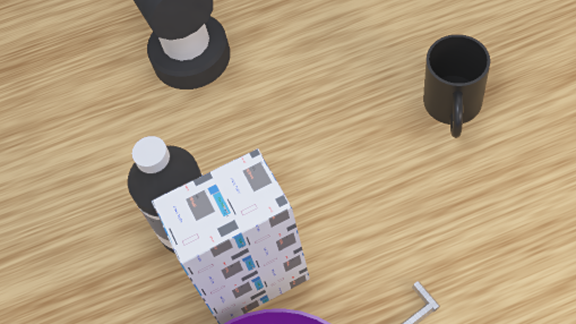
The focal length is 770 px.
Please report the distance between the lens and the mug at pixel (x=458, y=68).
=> Measured from the camera, the mug at pixel (x=458, y=68) is 848 millimetres away.
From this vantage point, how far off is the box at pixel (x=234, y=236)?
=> The distance between the camera and the box at pixel (x=234, y=236) comes out to 618 millimetres.
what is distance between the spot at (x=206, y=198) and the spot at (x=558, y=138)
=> As the crow flies, the spot at (x=206, y=198) to the spot at (x=558, y=138) is 403 millimetres.
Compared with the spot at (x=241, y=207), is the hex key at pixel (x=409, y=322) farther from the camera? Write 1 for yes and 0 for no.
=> 1
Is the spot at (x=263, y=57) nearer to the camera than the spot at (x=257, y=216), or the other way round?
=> The nearer to the camera, of the spot at (x=257, y=216) and the spot at (x=263, y=57), is the spot at (x=257, y=216).
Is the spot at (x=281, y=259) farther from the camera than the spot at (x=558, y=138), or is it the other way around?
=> Looking at the spot at (x=281, y=259) and the spot at (x=558, y=138), the one further back is the spot at (x=558, y=138).
